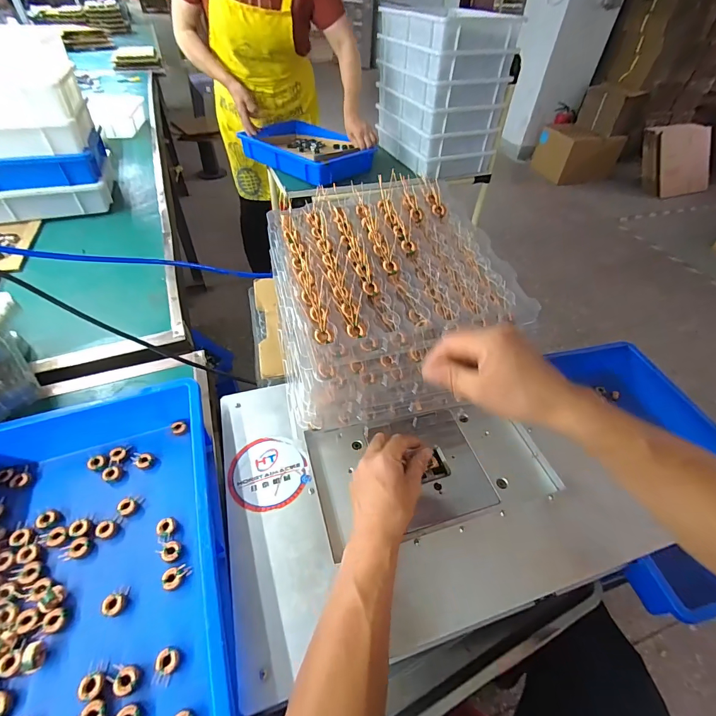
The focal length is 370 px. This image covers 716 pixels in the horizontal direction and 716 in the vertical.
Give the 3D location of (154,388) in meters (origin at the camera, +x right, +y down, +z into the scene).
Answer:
(-0.273, 0.041, 0.493)

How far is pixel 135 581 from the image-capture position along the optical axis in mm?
402

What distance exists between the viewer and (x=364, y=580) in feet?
1.115

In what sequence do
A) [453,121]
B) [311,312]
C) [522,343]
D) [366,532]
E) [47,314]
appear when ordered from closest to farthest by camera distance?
[522,343], [366,532], [311,312], [47,314], [453,121]

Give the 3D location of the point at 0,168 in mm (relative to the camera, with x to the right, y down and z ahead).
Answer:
(-807, -430, 828)

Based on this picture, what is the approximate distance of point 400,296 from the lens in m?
0.475

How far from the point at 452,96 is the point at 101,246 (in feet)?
3.416

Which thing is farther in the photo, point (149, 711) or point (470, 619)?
point (470, 619)

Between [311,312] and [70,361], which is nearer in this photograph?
[311,312]

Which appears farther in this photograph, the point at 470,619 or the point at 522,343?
the point at 470,619

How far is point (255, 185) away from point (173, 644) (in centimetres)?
151.9

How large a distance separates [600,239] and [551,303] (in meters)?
0.395

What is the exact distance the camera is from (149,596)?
0.395m

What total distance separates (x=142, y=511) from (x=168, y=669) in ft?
0.567

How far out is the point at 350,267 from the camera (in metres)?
0.461

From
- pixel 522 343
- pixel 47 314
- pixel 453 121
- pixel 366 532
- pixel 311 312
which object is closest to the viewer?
pixel 522 343

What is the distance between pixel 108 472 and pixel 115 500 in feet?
0.123

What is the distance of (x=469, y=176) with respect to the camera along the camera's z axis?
49.88 inches

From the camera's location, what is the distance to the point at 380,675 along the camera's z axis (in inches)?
12.04

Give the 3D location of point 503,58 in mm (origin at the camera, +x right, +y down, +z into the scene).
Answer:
(420, -860, 1038)

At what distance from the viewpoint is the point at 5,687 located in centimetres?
34.0

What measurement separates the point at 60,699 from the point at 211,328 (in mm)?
1703

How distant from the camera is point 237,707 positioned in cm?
31.4
